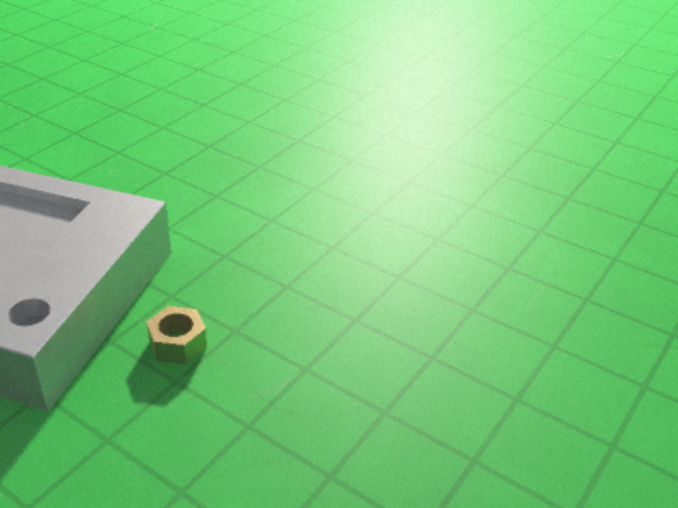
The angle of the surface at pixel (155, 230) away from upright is 1°.
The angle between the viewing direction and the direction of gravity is 53°.
